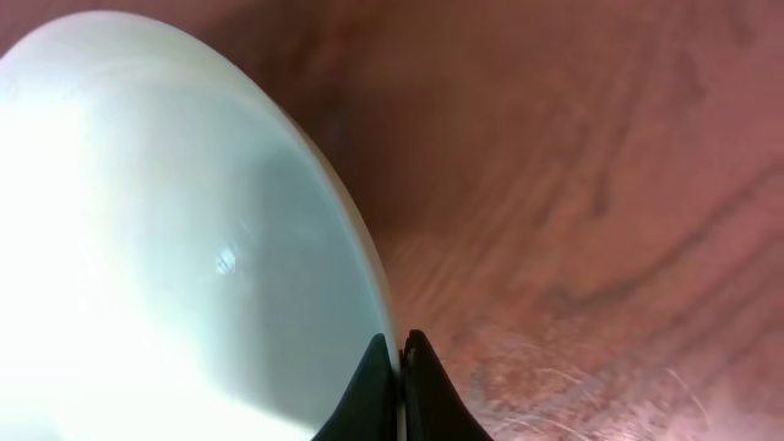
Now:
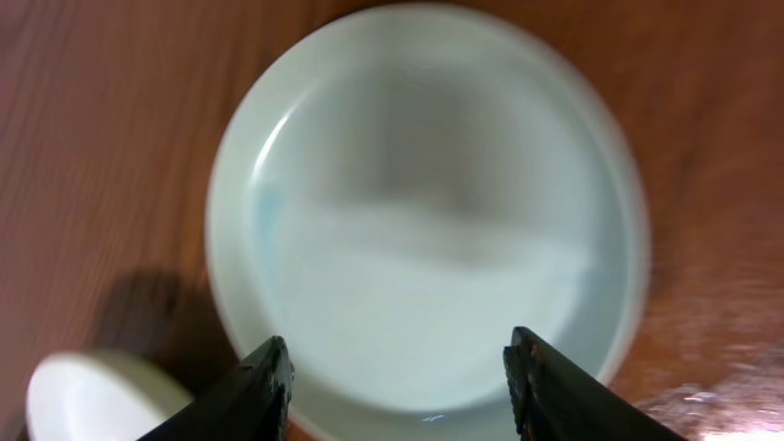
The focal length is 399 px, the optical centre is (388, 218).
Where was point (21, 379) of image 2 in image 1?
out of view
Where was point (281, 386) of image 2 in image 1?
on the gripper
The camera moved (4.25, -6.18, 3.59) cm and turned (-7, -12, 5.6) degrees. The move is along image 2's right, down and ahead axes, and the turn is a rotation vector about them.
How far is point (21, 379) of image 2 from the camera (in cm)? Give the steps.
Same point in image 1: out of view, so can't triangulate
Depth ≈ 32.9 cm
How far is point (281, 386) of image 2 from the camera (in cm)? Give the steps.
Same point in image 1: it moves with the camera, so can't triangulate
Depth ≈ 8.9 cm
